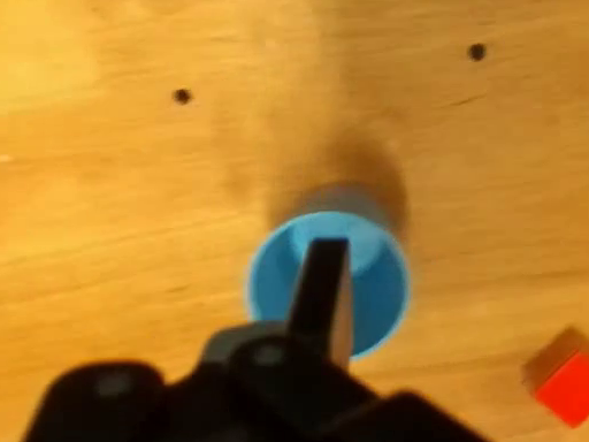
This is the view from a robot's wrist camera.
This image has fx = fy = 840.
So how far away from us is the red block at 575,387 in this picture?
roughly 50.6cm

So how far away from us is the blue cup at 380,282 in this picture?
roughly 47.2cm

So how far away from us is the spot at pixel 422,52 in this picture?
roughly 47.4cm

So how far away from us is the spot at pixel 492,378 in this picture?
roughly 52.7cm

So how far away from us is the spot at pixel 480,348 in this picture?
roughly 52.2cm

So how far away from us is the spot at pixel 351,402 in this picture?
roughly 10.1cm

